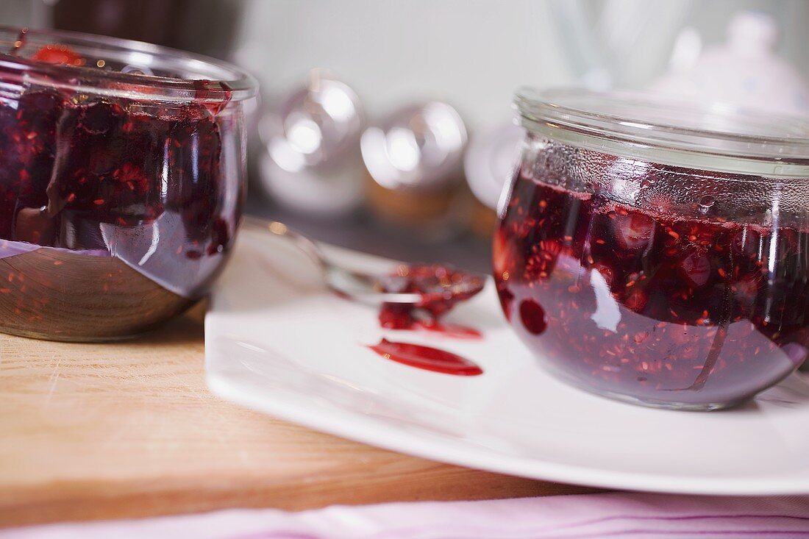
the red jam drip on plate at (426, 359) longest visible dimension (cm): 3.3
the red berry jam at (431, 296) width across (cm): 2.2
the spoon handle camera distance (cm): 42.7
